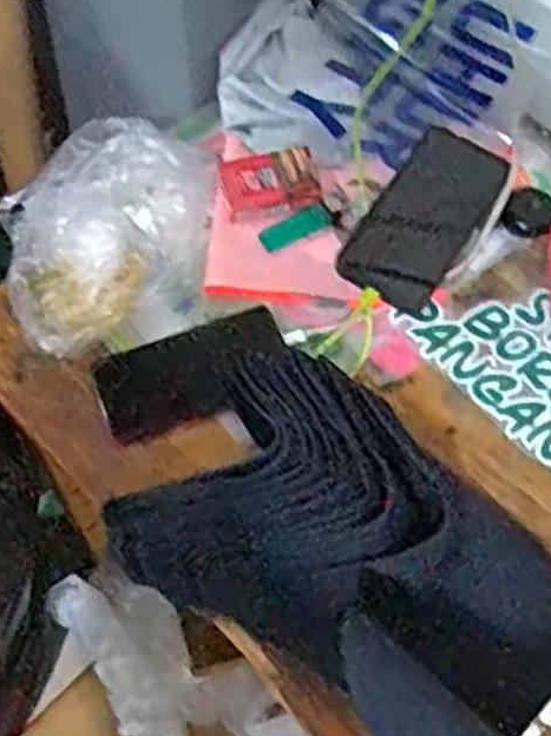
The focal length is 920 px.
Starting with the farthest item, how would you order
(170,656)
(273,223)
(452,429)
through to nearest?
(170,656), (273,223), (452,429)

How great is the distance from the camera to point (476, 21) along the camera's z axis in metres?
0.808

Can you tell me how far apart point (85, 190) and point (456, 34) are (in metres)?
0.370

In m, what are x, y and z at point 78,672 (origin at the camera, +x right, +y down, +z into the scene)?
(-0.271, 0.418, 1.259)

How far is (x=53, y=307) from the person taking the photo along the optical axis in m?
0.726

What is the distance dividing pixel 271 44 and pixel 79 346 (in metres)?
0.352

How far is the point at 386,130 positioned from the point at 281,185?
4.99 inches

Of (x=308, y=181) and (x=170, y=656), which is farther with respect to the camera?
(x=170, y=656)

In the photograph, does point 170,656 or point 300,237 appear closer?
point 300,237

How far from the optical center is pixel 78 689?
4.128 ft

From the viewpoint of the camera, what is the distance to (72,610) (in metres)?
1.248

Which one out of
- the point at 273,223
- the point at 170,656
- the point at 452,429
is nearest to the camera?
the point at 452,429

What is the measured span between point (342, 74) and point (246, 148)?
0.114 meters

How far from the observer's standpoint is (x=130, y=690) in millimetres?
1251

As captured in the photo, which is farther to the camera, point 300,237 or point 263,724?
point 263,724

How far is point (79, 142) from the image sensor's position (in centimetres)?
75.2

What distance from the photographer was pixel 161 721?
1.258 meters

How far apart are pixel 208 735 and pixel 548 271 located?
0.822 meters

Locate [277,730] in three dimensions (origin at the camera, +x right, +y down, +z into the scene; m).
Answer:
(0.002, 0.490, 1.256)

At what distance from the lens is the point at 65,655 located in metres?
1.260

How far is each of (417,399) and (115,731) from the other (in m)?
0.790

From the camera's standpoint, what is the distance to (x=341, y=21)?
33.61 inches

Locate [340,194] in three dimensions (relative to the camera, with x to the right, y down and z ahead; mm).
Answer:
(58, -155, 815)
